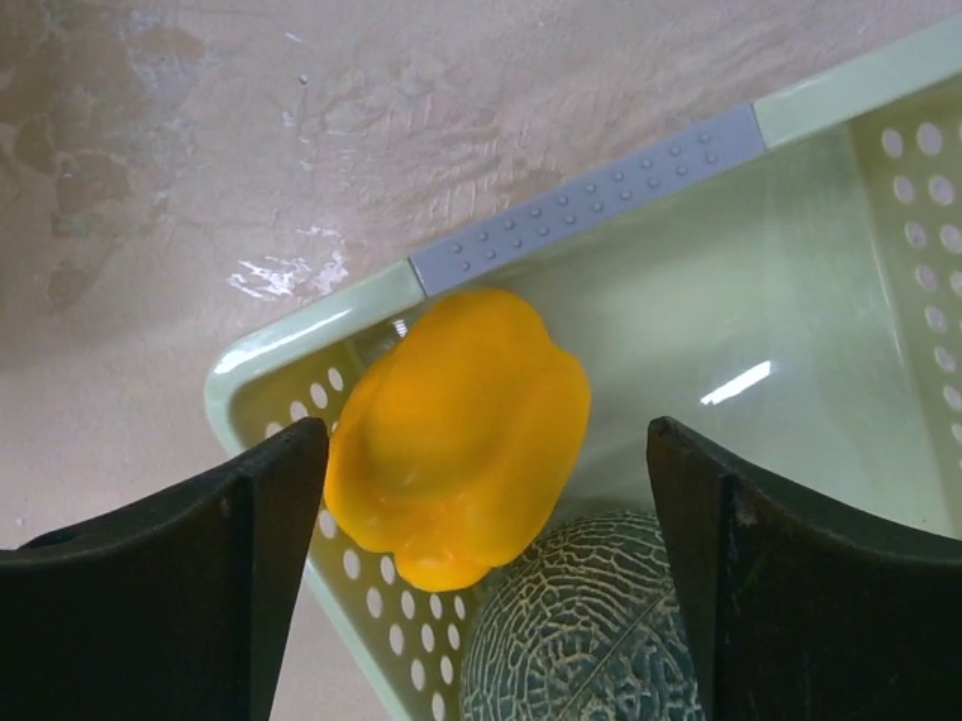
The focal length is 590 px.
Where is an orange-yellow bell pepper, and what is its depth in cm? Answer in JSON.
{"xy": [456, 443], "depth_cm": 14.9}
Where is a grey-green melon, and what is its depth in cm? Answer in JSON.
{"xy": [576, 639], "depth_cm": 15.6}
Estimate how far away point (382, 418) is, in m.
0.15
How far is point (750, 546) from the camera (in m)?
0.09
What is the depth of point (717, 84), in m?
0.19
